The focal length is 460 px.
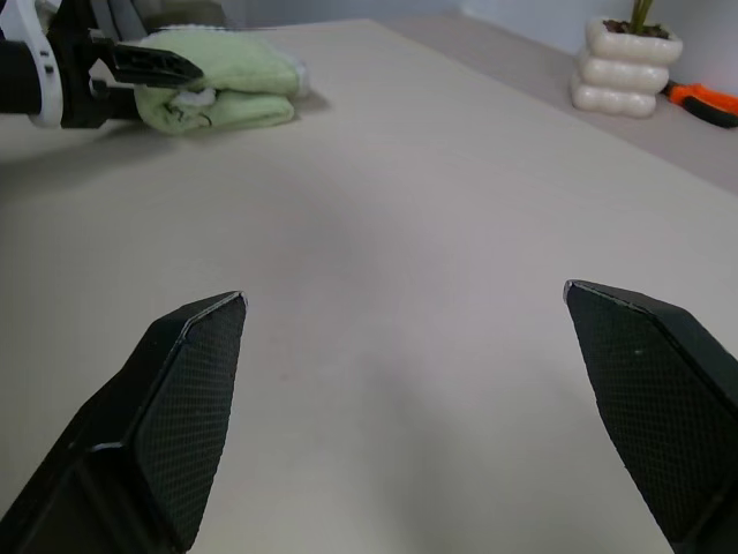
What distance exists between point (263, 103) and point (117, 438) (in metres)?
0.404

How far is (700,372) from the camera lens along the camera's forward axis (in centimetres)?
6.2

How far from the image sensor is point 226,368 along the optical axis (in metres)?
0.088

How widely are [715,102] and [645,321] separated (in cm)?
59.4

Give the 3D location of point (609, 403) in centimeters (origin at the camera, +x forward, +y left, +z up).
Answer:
(8.4, -4.5, -2.4)

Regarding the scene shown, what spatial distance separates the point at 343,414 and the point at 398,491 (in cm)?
4.0

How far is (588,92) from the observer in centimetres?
49.1

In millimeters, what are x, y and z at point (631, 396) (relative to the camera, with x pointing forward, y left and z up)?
(77, -45, -21)

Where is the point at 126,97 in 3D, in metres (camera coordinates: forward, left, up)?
(0.372, 0.199, 0.148)

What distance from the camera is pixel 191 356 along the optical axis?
0.235 ft

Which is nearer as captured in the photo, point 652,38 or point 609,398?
point 609,398

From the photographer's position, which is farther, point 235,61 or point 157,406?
point 235,61

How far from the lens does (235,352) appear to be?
9.4cm

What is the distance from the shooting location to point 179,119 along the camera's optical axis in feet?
1.269

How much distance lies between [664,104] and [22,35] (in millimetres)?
624

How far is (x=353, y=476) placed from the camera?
0.594 ft

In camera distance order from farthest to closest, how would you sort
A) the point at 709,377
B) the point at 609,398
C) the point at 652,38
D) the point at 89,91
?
the point at 652,38
the point at 89,91
the point at 609,398
the point at 709,377

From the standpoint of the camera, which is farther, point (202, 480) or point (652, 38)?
point (652, 38)

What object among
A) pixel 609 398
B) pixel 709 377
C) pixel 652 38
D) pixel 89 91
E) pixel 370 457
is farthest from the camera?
pixel 652 38

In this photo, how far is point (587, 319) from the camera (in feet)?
0.305

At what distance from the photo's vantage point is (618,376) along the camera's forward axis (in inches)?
3.17

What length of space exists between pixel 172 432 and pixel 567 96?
0.583 meters

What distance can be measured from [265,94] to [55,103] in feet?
0.559
